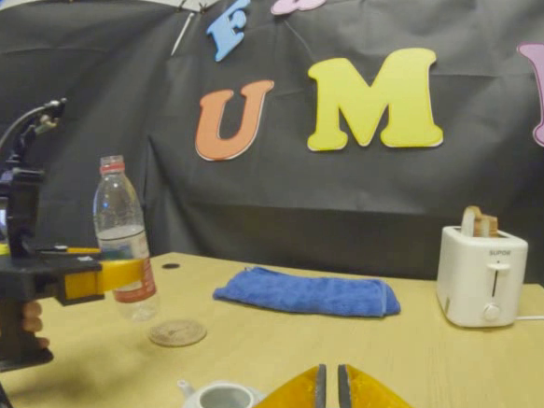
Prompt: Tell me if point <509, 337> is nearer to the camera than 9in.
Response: no

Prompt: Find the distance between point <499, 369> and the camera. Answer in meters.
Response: I'd estimate 0.248m.

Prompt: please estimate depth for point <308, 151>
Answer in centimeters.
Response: Depth: 88.8cm.

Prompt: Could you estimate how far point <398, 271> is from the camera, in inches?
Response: 28.4in from the camera.

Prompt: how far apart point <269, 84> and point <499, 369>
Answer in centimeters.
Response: The distance is about 109.4cm.

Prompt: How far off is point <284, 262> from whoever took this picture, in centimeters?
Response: Its depth is about 94.3cm.

